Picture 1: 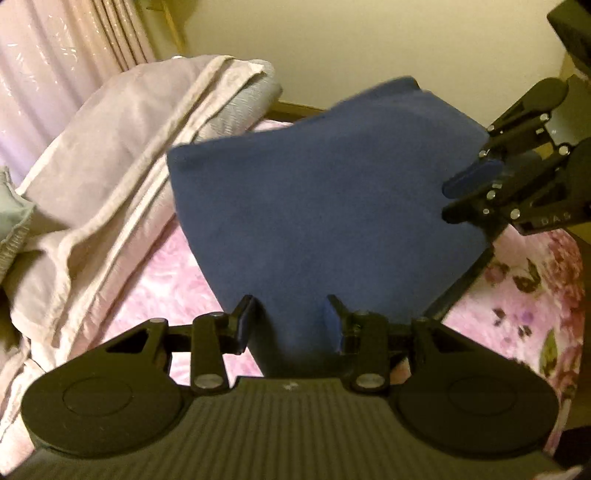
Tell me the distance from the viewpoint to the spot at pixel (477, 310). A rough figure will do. 32 cm.
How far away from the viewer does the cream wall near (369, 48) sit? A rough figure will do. 101 cm.
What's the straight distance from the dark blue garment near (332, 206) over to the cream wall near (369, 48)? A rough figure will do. 125 cm.
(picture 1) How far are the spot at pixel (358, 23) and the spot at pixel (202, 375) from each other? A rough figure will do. 139 cm.
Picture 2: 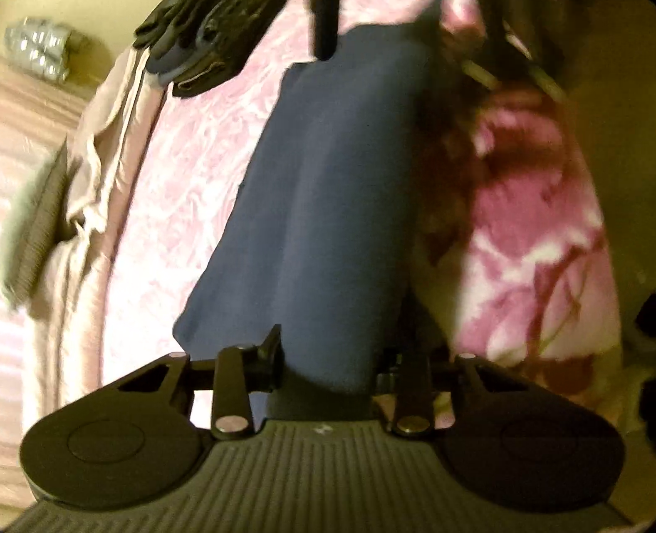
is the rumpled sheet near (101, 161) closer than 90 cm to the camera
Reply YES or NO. YES.
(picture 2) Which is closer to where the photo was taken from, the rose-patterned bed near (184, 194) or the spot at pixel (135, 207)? The rose-patterned bed near (184, 194).
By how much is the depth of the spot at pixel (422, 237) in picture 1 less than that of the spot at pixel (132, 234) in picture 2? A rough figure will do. 33 cm.
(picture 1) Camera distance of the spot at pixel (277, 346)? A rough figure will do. 15 cm.
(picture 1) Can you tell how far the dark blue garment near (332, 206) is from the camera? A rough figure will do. 20 cm.
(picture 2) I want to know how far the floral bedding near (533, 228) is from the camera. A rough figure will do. 15 cm.
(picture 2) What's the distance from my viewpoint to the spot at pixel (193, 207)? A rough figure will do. 38 cm.
